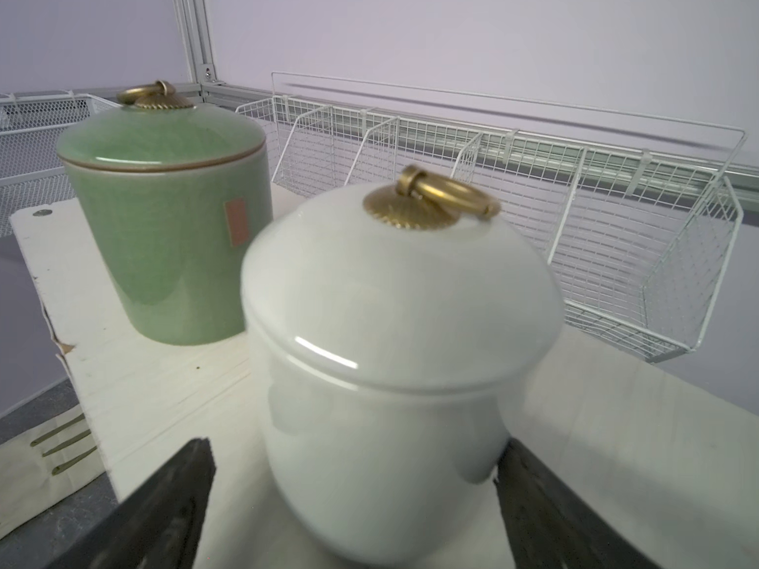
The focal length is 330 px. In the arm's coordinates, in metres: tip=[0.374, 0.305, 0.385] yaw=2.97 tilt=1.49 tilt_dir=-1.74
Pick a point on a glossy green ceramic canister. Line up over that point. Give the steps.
Glossy green ceramic canister: pixel (165, 163)
Going straight down, the gripper lands at: (349, 500)
Offset right in the picture ≈ -0.066 m
Offset up in the picture ≈ 0.060 m
Picture right, in the arm's axes = (cos(yaw), sin(yaw)) = (cos(2.97), sin(2.97)) = (-0.985, 0.171)
Picture up, in the arm's axes = (-sin(yaw), cos(yaw)) = (-0.171, -0.985)
Move = offset right × picture right + offset up × picture up = -0.066 × (-0.985, 0.171) + 0.060 × (-0.171, -0.985) = (0.055, -0.070) m
New position = tip + move = (0.374, 0.305) + (0.055, -0.070) = (0.429, 0.235) m
Length of the move = √(0.055² + (-0.070)²) = 0.089 m
Lined up before the move (within 0.02 m)? 0.089 ≥ 0.02, so no
